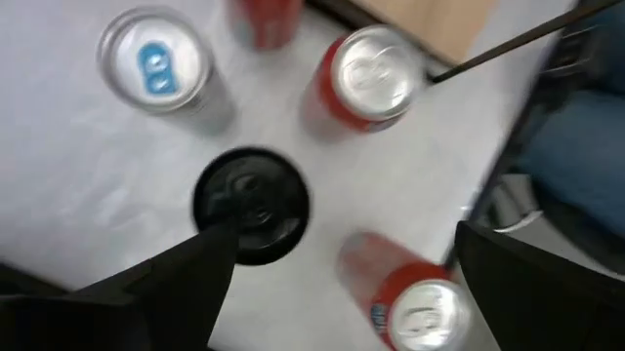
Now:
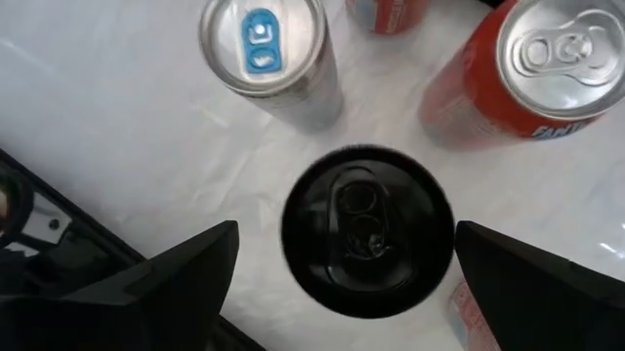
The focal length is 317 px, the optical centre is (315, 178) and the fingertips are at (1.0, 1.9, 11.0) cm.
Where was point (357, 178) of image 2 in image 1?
[244, 172]
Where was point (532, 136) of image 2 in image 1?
[367, 130]
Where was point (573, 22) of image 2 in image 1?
[379, 55]
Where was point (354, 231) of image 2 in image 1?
[246, 206]
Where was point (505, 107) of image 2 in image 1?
[345, 111]
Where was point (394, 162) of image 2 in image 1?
[269, 156]
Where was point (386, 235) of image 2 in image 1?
[269, 206]
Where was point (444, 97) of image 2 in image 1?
[312, 102]
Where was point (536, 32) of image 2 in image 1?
[358, 61]
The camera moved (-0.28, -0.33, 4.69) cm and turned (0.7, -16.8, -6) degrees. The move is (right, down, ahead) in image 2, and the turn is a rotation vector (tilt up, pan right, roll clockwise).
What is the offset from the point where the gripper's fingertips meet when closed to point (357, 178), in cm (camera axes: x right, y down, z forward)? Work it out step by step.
In image 1: (244, 172)
Lens distortion: small
Without the rotation = (244, 172) rotated by (-0.7, 16.8, 6) degrees = (339, 174)
Shift in x = 339 - 357 = -18 px
Pixels from centre = 339 - 315 = 24 px
Depth = (focal length * move right - pixels from centre * move ahead) / shift = (317 * (-0.28) - 24 * 4.69) / (-18) = (-88.76 - 112.56) / (-18) = -201.32 / (-18) = 11.2 cm
Right of the camera = (x - centre x) * depth / focal length = (357 - 315) * 11.2 / 317 = 1.5 cm
Down from the camera = (y - centre y) * depth / focal length = (178 - 178) * 11.2 / 317 = 0.0 cm
From the fingertips = (right, down, depth) - fingertips = (1.5, 0.0, 11.2) - (1.0, 1.9, 11.0) = (0.5, -1.9, 0.2) cm
Between the fingers? maybe
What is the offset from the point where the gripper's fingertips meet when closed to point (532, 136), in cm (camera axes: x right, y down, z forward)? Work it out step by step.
In image 1: (367, 130)
Lens distortion: small
Without the rotation = (367, 130) rotated by (-0.7, 16.8, 6) degrees = (475, 141)
Shift in x = 475 - 532 = -57 px
Pixels from centre = 475 - 315 = 160 px
Depth = (focal length * move right - pixels from centre * move ahead) / shift = (317 * (-0.28) - 160 * 4.69) / (-57) = (-88.76 - 750.4) / (-57) = -839.16 / (-57) = 14.7 cm
Right of the camera = (x - centre x) * depth / focal length = (532 - 315) * 14.7 / 317 = 10.1 cm
Down from the camera = (y - centre y) * depth / focal length = (136 - 178) * 14.7 / 317 = -1.9 cm
From the fingertips = (right, down, depth) - fingertips = (10.1, -1.9, 14.7) - (1.0, 1.9, 11.0) = (9.1, -3.8, 3.7) cm
Between the fingers? no
